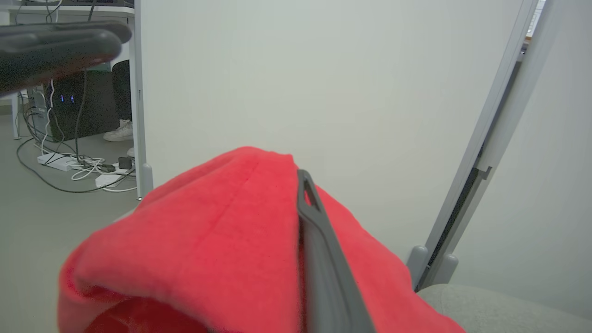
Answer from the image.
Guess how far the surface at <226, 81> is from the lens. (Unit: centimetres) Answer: Roughly 64.6 centimetres.
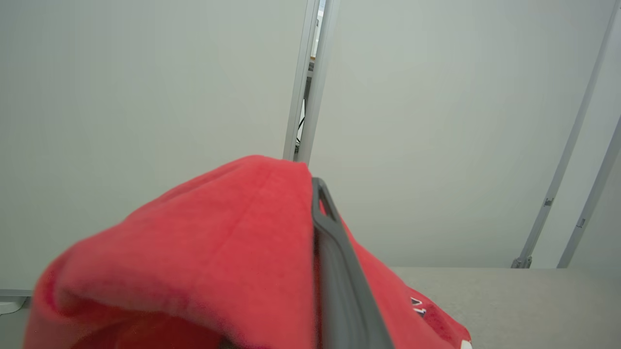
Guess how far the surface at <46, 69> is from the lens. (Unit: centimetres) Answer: Roughly 47.0 centimetres.
